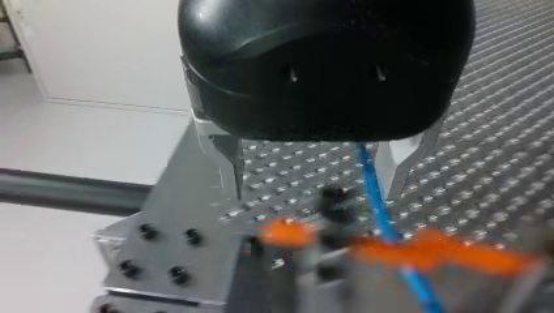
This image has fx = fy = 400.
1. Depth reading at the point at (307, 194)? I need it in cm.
Around 30.1 centimeters
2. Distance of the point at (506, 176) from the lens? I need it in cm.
Around 32.3 centimeters
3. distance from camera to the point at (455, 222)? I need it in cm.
Around 28.2 centimeters
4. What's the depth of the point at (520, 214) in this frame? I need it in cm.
Around 29.0 centimeters
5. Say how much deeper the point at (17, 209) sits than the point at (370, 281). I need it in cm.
Around 98.4 centimeters
